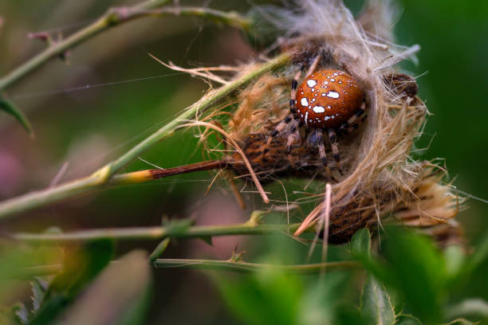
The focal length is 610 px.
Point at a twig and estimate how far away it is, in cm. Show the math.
Location: (213, 266)
Opposite edges: (17, 276), (359, 266)
Apparent span = √((359 − 17)² + (276 − 266)²) = 342 px
Physical span ≈ 6.0 cm
Depth = focal length × physical span ÷ apparent span = 610 × 6.0 ÷ 342 = 10.7 cm
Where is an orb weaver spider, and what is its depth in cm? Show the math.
Location: (322, 110)
Opposite edges: (292, 162), (336, 70)
Apparent span = √((336 − 292)² + (162 − 70)²) = 102 px
Physical span ≈ 2.1 cm
Depth = focal length × physical span ÷ apparent span = 610 × 2.1 ÷ 102 = 12.6 cm
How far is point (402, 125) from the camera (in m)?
0.115
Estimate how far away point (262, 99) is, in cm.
13.0
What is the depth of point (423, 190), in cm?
12.3
